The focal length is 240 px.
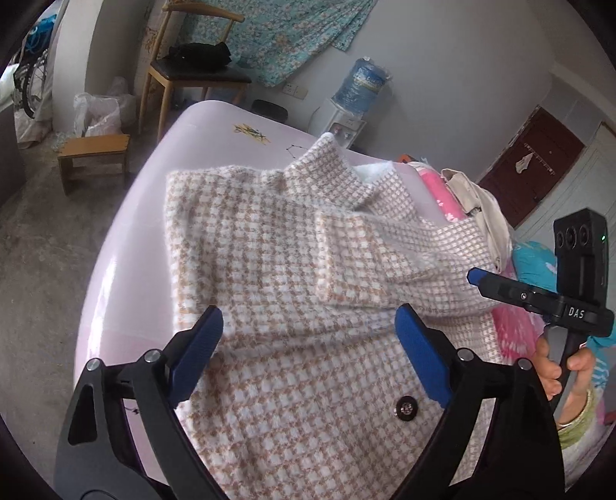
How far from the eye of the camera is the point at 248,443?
115mm

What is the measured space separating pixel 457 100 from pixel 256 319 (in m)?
2.49

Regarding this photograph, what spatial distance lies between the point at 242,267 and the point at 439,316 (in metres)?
0.24

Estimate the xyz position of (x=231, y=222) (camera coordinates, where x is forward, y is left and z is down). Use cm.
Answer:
(21.0, 7.2, -2.2)

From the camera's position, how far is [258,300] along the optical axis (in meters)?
0.18

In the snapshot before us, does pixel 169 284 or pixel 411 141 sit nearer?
pixel 169 284

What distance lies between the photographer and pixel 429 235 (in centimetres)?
36.7

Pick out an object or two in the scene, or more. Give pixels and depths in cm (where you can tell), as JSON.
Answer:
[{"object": "low stool", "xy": [92, 150]}, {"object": "fuzzy tan-and-white houndstooth coat", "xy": [277, 250], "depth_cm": 21.7}, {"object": "cream garment", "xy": [477, 203], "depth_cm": 57.2}, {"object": "lilac bed", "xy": [127, 269], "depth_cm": 15.4}, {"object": "water dispenser", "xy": [354, 100]}, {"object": "wooden chair", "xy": [192, 73], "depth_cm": 64.8}]

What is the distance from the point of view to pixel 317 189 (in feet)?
1.03

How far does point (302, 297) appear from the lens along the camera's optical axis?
0.20 metres

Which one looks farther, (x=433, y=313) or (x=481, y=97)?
(x=481, y=97)

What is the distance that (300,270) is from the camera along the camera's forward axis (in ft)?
0.71

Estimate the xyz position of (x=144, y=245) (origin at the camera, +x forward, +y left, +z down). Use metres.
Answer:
(0.172, 0.146, -0.001)

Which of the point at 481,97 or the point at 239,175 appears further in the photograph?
the point at 481,97

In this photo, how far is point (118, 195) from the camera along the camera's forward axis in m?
0.67

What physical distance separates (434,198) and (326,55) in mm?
1363

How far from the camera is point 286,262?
21.5 centimetres
